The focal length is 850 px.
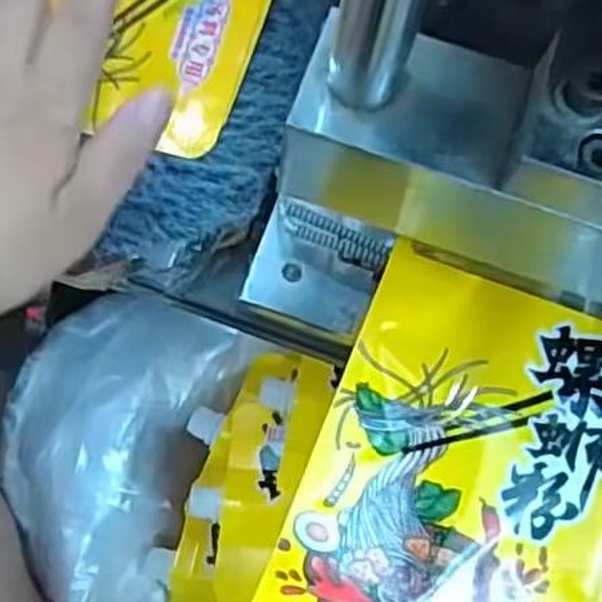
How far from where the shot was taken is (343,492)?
11.82 inches

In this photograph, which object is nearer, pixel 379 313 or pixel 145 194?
pixel 379 313

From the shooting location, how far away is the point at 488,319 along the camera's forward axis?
0.319m

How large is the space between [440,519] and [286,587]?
59 mm

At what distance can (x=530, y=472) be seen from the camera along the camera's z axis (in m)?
0.305

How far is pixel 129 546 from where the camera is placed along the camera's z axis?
1.630 ft

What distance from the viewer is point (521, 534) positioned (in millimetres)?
303

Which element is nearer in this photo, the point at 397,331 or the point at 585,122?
the point at 585,122

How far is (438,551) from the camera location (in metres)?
0.298

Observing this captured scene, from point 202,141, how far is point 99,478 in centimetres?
21.9

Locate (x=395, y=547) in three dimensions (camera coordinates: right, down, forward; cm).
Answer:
(3.3, 8.6, 29.7)

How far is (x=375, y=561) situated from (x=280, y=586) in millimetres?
34

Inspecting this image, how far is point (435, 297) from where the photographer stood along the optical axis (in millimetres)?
320

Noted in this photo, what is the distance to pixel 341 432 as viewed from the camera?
12.00 inches

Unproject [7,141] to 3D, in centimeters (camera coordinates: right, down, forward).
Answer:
(-11.1, -6.0, 31.3)

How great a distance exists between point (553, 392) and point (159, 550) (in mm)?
288

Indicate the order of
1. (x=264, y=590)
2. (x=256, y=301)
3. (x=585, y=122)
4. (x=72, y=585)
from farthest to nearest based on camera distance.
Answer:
(x=72, y=585), (x=256, y=301), (x=264, y=590), (x=585, y=122)

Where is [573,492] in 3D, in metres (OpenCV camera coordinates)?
(0.096, 0.068, 0.307)

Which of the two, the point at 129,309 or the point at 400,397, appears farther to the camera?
the point at 129,309

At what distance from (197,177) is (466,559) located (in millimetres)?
193

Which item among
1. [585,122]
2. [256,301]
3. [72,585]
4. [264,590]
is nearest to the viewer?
[585,122]

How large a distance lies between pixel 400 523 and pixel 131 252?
0.534 ft

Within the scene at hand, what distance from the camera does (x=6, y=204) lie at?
1.021 feet
